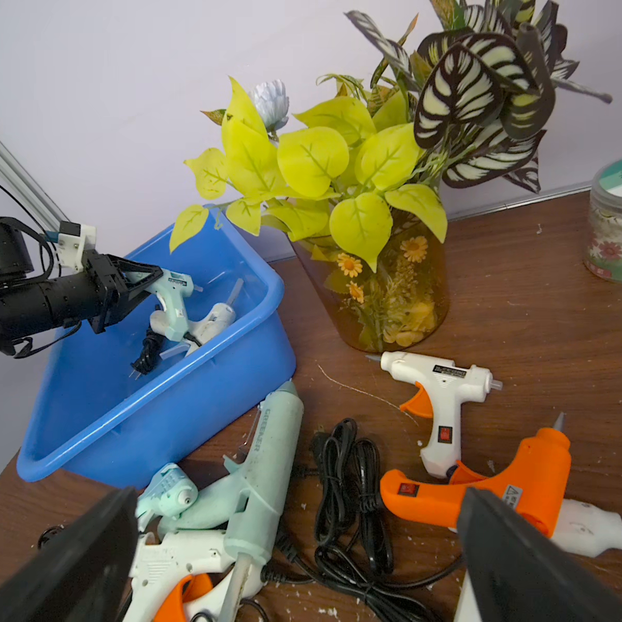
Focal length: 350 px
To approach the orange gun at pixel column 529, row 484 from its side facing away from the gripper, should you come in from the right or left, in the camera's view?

Right

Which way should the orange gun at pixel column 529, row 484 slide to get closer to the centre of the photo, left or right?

Left

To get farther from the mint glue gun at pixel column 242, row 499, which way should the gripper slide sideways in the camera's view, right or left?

Right

